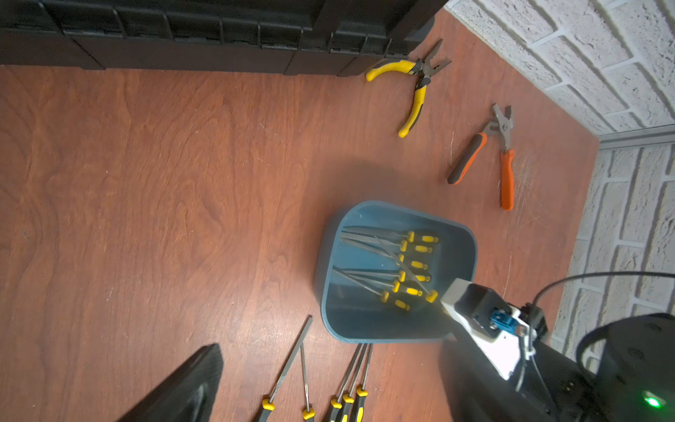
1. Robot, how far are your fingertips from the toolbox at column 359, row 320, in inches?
That's about 9.9 in.
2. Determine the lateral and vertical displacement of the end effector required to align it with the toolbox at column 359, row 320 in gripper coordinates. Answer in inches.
It's 1.5 in to the right and 7.1 in down.
